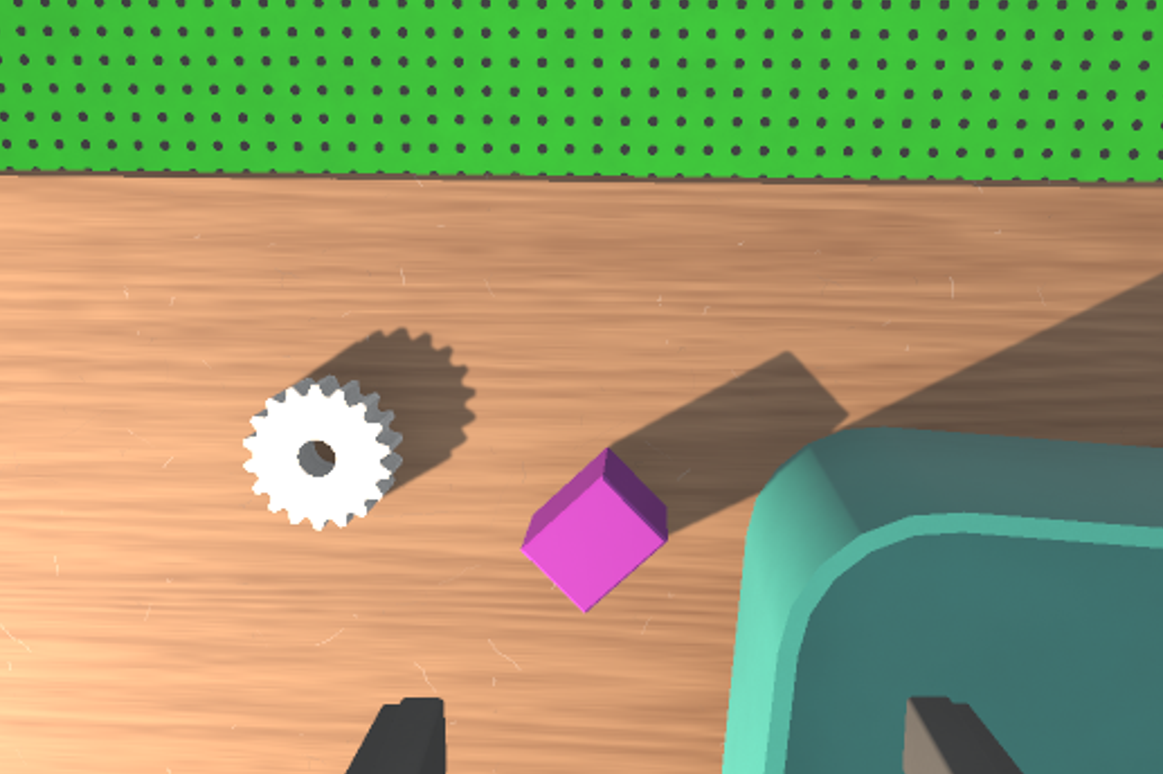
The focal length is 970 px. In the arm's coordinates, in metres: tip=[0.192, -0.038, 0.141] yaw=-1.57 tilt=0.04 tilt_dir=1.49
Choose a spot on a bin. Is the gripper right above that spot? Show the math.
Bin: at (993, 635)
Spot straight below the gripper: (663, 461)
Offset right in the image ~ 0.110 m
Offset up in the image ~ -0.058 m
Image right, in the arm's axes = (cos(yaw), sin(yaw)) = (cos(-1.57), sin(-1.57)) = (0.001, -1.000)
Image up, in the arm's axes = (-sin(yaw), cos(yaw)) = (1.000, 0.001)
Move = offset right * image right + offset up * image up = 0.110 * (0.001, -1.000) + (-0.058) * (1.000, 0.001) = (-0.058, -0.110) m
Target = tip + move = (0.192, -0.038) + (-0.058, -0.110) = (0.134, -0.148) m
Length of the move = sqrt((-0.058)**2 + (-0.110)**2) = 0.124 m
Lined up (within 0.02 m)? 0.124 >= 0.02, so no
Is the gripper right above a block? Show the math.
Block: at (597, 529)
Spot straight below the gripper: (663, 461)
Offset right in the image ~ -0.019 m
Offset up in the image ~ -0.012 m
Image right, in the arm's axes = (cos(yaw), sin(yaw)) = (cos(-1.57), sin(-1.57)) = (0.001, -1.000)
Image up, in the arm's axes = (-sin(yaw), cos(yaw)) = (1.000, 0.001)
Move = offset right * image right + offset up * image up = -0.019 * (0.001, -1.000) + (-0.012) * (1.000, 0.001) = (-0.012, 0.019) m
Target = tip + move = (0.192, -0.038) + (-0.012, 0.019) = (0.180, -0.019) m
Length of the move = sqrt((-0.012)**2 + 0.019**2) = 0.022 m
Lined up (within 0.02 m)? 0.022 >= 0.02, so no
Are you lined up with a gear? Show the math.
Gear: at (300, 460)
Spot straight below the gripper: (663, 461)
Offset right in the image ~ -0.115 m
Offset up in the image ~ 0.003 m
Image right, in the arm's axes = (cos(yaw), sin(yaw)) = (cos(-1.57), sin(-1.57)) = (0.001, -1.000)
Image up, in the arm's axes = (-sin(yaw), cos(yaw)) = (1.000, 0.001)
Move = offset right * image right + offset up * image up = -0.115 * (0.001, -1.000) + 0.003 * (1.000, 0.001) = (0.003, 0.115) m
Target = tip + move = (0.192, -0.038) + (0.003, 0.115) = (0.195, 0.077) m
Length of the move = sqrt(0.003**2 + 0.115**2) = 0.115 m
Lined up (within 0.02 m)? 0.115 >= 0.02, so no
